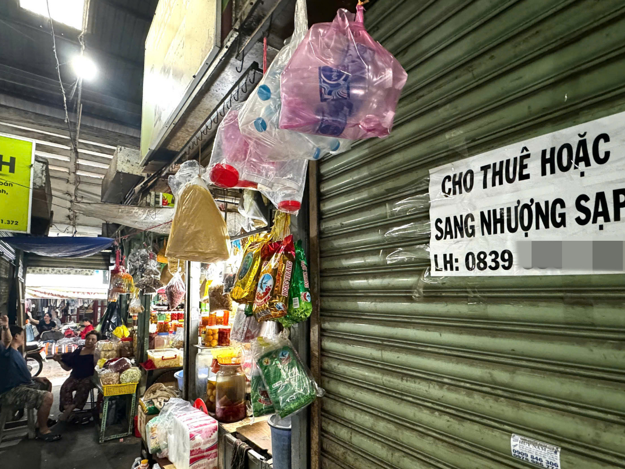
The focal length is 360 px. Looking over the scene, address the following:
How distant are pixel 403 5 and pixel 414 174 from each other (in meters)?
0.83

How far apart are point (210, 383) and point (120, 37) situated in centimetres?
598

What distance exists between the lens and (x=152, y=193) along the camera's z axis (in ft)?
20.8

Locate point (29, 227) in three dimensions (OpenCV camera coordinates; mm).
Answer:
(-4335, -103, 5441)

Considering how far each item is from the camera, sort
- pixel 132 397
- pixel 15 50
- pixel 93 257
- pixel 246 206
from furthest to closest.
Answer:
1. pixel 93 257
2. pixel 132 397
3. pixel 15 50
4. pixel 246 206

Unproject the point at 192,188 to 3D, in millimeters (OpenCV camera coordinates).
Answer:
(-883, -340, 2627)

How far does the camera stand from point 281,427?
2.44 metres

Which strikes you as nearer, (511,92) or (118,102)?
(511,92)

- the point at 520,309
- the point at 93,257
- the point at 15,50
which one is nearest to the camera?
the point at 520,309

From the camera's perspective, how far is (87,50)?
20.4ft

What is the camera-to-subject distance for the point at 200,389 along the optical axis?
4.70 meters

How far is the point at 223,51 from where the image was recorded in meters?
2.34

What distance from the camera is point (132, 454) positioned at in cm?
625

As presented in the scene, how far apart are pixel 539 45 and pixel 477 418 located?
1.30 metres

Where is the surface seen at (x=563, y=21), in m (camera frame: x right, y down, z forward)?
(0.79, -0.67, 1.12)

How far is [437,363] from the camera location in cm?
144

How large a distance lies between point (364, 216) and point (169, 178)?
1948 mm

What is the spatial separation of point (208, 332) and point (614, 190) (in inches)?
181

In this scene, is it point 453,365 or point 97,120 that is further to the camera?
point 97,120

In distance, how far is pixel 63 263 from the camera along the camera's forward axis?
1268cm

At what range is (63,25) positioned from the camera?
564 centimetres

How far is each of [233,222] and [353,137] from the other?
13.3ft

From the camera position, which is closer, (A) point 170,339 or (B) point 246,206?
(B) point 246,206
